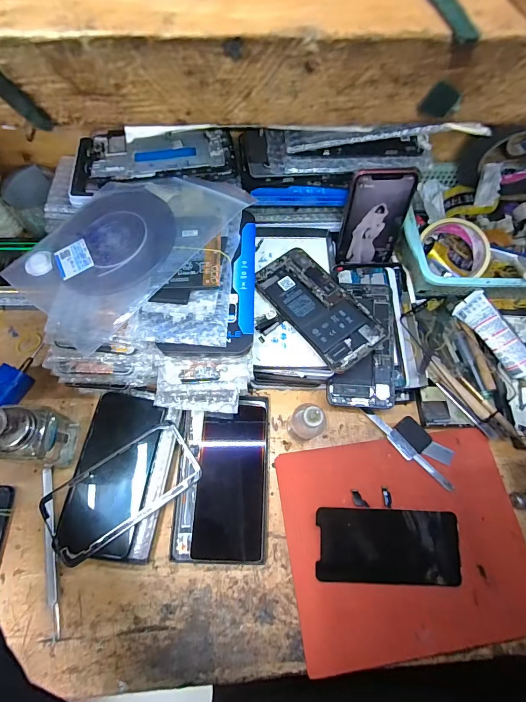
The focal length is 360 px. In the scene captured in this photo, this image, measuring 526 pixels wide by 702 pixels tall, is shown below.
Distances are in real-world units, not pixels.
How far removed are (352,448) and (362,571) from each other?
124mm

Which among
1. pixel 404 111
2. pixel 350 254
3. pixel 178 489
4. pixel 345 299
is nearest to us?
pixel 404 111

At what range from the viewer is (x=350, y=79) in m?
0.075

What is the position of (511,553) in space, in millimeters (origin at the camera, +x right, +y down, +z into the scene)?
(256, 209, 387)

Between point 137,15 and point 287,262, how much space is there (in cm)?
37.7

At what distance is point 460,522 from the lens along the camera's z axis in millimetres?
395

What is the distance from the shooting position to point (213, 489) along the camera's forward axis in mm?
375

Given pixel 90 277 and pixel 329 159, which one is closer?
pixel 90 277

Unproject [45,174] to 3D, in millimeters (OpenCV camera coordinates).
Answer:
(-279, -225, 456)

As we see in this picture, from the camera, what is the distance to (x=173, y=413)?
0.417m

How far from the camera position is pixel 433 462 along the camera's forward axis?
0.423 meters

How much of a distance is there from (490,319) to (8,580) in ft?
1.982

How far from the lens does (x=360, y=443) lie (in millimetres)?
432

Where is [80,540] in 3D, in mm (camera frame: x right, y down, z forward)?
(-179, 185, 353)

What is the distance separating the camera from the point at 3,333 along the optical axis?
449 mm

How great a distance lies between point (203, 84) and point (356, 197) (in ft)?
1.269

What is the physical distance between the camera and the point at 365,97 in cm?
7.9

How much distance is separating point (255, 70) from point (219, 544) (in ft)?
1.238

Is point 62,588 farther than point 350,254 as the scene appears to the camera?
No

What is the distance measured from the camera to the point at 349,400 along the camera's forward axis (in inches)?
16.84

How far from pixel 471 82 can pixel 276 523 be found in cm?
39.7

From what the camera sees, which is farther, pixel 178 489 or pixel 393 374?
pixel 393 374

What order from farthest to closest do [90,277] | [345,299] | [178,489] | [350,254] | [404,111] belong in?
[350,254] → [345,299] → [178,489] → [90,277] → [404,111]
